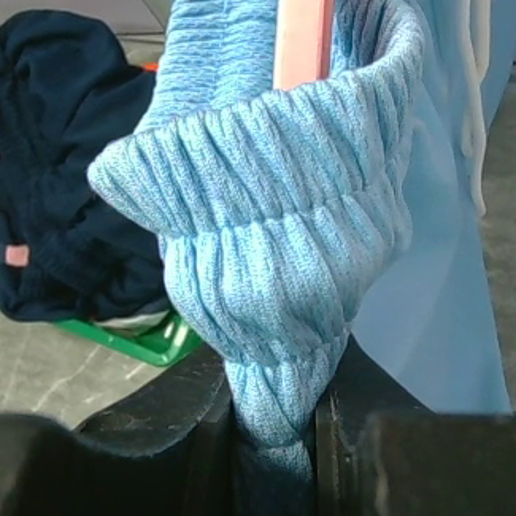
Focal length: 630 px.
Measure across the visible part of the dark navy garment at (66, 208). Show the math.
Physical size ≈ 28.4 cm
Edges: (56, 11), (72, 317)
Apparent size = √((72 − 56)² + (317 − 11)²) = 306 px
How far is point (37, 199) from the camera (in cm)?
53.6
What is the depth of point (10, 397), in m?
0.595
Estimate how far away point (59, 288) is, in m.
0.528
